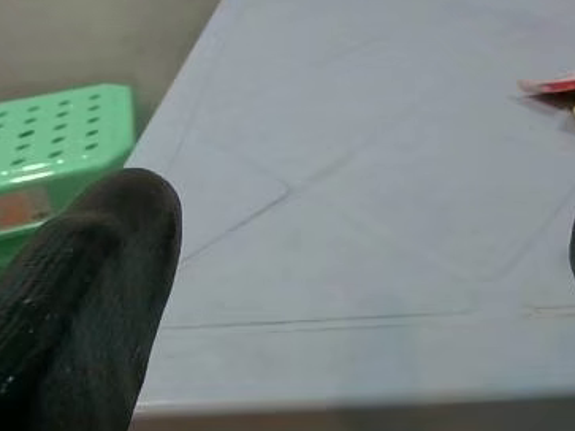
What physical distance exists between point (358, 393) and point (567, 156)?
18.2cm

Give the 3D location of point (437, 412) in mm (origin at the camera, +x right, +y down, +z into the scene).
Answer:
(49, 64, 211)

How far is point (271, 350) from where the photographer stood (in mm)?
229

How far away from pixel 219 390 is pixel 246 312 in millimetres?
35

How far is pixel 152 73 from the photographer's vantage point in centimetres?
94.0

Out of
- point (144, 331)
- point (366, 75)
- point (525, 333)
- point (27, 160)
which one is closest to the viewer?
point (144, 331)

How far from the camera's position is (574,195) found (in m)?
0.286

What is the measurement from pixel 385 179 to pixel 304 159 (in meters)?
0.048

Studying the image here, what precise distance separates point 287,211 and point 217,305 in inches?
2.61

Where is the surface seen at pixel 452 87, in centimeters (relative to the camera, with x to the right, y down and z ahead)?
(10.7, -8.2, 40.3)

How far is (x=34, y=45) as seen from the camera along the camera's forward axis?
920 mm

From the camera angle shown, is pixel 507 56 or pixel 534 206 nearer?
pixel 534 206

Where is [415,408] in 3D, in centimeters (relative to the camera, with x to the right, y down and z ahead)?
(4.2, 6.2, 21.1)

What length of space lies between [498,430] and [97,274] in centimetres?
17.9

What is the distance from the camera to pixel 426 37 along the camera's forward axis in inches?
19.68

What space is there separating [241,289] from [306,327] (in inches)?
1.33

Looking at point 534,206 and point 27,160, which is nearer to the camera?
point 534,206

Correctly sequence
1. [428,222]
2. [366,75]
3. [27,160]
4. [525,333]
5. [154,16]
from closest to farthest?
[525,333] → [428,222] → [366,75] → [27,160] → [154,16]

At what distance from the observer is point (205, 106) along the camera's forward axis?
418 mm

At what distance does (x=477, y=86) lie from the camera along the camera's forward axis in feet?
1.318

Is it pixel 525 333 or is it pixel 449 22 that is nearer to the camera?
pixel 525 333

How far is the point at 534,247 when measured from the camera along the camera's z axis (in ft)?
0.851

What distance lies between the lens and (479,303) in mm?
236
